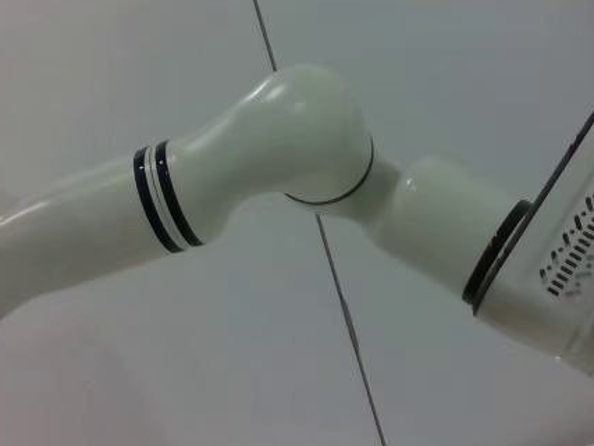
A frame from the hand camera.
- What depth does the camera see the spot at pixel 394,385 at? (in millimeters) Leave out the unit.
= 801
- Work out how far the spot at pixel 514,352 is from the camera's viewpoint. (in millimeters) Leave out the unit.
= 822
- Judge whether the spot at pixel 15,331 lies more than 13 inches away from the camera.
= yep
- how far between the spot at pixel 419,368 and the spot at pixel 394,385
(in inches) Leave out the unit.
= 1.1
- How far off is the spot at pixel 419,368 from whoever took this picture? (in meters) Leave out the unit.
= 0.805
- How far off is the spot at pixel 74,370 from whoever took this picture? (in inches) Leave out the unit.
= 29.8
